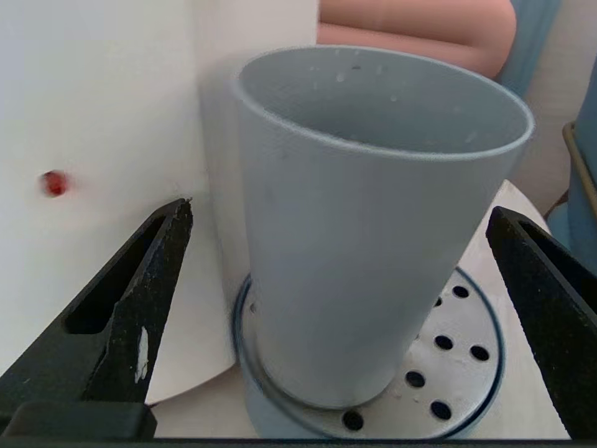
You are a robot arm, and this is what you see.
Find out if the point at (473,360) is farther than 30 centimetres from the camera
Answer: No.
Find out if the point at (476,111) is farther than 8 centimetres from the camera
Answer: Yes.
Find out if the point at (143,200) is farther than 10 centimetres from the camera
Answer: Yes.
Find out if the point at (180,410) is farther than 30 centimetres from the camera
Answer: No.
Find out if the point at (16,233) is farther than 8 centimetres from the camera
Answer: Yes.
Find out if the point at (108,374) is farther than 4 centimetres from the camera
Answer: Yes.
